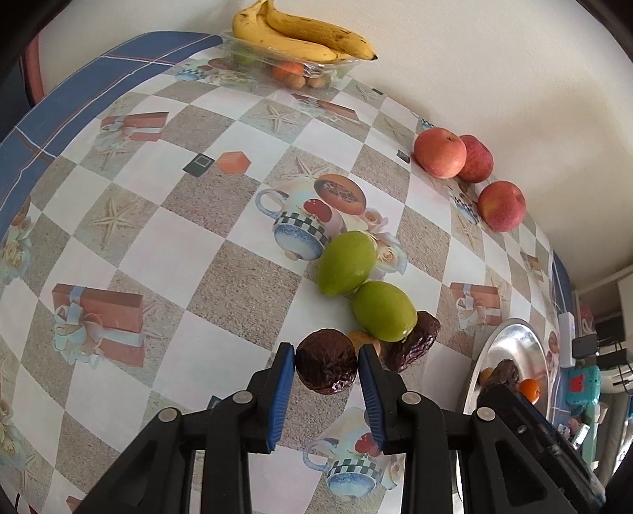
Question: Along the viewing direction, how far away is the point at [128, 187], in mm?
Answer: 172 millimeters

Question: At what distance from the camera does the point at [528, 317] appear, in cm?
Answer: 27 centimeters

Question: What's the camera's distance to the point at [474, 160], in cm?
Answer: 30 centimeters

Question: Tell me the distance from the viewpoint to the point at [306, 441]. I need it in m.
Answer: 0.14 meters

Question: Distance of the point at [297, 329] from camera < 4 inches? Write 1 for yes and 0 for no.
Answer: 0

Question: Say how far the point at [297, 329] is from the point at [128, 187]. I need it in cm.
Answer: 19 centimeters

